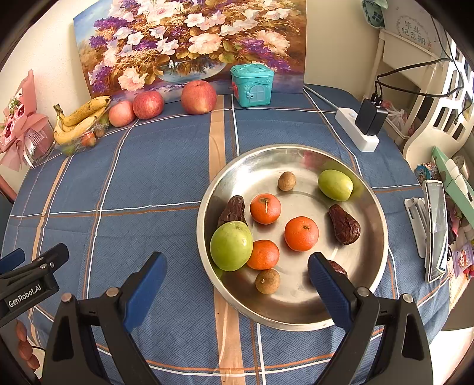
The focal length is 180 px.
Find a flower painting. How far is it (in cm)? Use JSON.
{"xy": [190, 50], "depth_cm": 29.9}
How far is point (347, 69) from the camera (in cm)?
37.0
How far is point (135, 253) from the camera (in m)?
0.208
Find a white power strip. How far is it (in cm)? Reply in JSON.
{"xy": [366, 143], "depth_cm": 27.0}
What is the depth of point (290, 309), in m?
0.162
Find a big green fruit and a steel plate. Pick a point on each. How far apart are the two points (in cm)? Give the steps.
Big green fruit: pixel (233, 241), depth ≈ 15.4 cm
Steel plate: pixel (295, 308), depth ≈ 16.4 cm
Difference across the image ≈ 10.3 cm
Depth difference = 16.4 - 15.4 = 1.0 cm
Distance = sqrt(difference across the image^2 + depth difference^2) = sqrt(10.3^2 + 1.0^2) = 10.3 cm
